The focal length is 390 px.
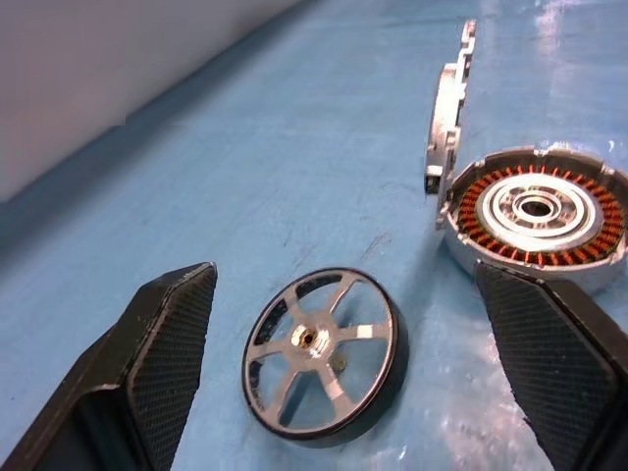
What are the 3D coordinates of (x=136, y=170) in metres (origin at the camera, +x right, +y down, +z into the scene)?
(-0.183, -0.070, 0.396)

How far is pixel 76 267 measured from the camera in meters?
0.302

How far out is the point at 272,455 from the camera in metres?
0.171

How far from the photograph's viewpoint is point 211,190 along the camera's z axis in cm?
34.1

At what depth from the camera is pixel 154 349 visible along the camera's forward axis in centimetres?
6.8

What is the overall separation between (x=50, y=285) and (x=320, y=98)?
309 mm

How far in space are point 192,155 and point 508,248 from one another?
1.034 ft

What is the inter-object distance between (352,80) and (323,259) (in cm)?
26.5

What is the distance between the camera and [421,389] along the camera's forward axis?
0.580 feet

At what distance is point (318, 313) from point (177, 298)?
0.434ft

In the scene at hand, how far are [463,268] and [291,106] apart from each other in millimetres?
282

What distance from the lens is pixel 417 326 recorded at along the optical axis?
201 millimetres

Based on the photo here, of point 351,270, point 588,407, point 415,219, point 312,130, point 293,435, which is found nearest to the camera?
point 588,407

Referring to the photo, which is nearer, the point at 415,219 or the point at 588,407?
the point at 588,407

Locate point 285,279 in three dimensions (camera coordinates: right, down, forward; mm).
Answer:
(-19, 26, 246)

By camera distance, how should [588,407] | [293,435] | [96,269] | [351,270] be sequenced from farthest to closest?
[96,269] → [351,270] → [293,435] → [588,407]

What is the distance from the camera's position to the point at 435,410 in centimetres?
16.9

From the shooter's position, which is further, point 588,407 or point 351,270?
point 351,270

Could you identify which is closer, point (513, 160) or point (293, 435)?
point (293, 435)

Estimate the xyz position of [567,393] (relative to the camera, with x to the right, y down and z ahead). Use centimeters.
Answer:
(4.6, 2.8, 6.9)

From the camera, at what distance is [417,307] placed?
0.209 metres

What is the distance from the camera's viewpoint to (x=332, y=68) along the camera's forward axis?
472 mm

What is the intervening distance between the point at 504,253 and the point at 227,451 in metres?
0.163
